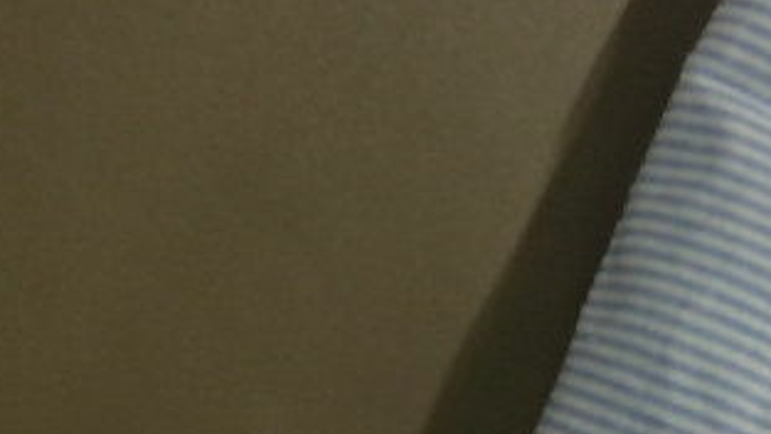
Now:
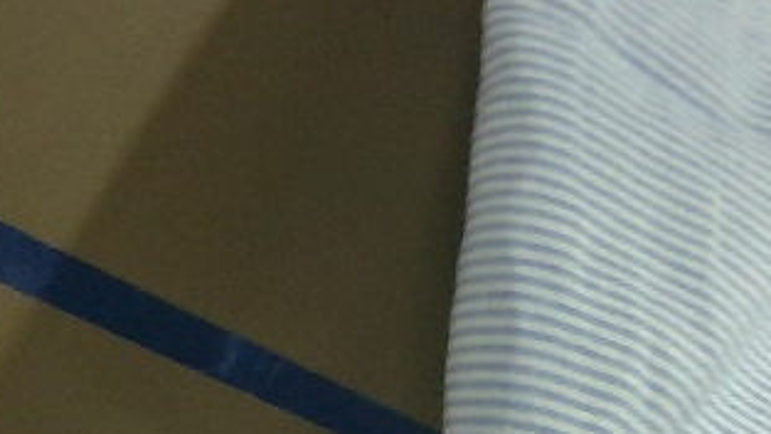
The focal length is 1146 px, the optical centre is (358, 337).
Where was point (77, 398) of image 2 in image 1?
out of view
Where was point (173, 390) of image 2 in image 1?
out of view
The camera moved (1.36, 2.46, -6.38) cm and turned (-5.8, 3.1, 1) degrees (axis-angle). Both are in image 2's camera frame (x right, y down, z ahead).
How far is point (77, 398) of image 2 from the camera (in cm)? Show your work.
In image 1: out of view, so can't triangulate
Depth ≈ 21.9 cm
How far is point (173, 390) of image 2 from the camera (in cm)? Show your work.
In image 1: out of view, so can't triangulate
Depth ≈ 22.7 cm
